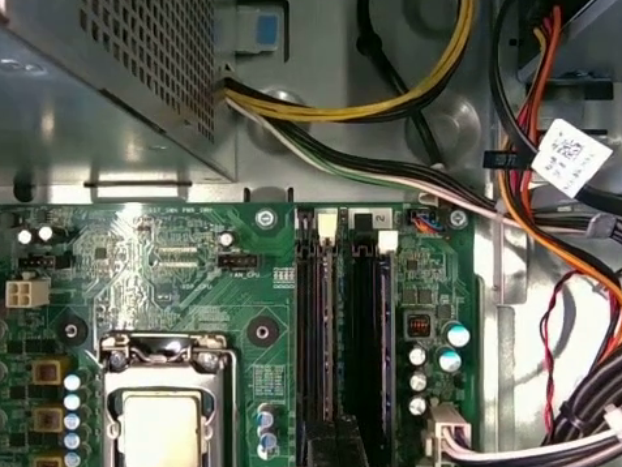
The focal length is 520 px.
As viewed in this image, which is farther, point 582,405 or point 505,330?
point 505,330

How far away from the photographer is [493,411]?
20.0 cm

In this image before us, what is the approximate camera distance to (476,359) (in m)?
0.196

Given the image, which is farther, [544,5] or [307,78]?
[307,78]

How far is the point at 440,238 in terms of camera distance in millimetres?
196

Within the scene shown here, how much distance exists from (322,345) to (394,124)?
0.089m

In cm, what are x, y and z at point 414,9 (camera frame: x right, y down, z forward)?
(4.1, -9.0, 20.8)

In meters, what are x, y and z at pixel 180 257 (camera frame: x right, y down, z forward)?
(-0.050, 0.009, 0.198)

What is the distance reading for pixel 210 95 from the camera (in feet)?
0.545

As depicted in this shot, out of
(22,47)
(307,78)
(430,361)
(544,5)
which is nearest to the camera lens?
(22,47)

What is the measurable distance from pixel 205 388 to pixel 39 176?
9.7 centimetres

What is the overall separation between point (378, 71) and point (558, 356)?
13.4 cm

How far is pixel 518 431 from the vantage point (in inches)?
7.91

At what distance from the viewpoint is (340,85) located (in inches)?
8.18

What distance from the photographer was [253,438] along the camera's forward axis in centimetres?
19.5

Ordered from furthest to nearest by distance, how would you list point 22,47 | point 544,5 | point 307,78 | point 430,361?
1. point 307,78
2. point 430,361
3. point 544,5
4. point 22,47

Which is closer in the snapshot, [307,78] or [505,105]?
[505,105]

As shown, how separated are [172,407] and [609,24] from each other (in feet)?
0.623

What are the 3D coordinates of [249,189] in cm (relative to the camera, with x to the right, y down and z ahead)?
(-2.4, -1.7, 20.6)

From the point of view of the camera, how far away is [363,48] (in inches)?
8.16

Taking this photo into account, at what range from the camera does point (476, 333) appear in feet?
0.640

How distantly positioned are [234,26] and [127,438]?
16.4 centimetres

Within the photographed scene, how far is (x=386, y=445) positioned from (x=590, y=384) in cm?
7.0
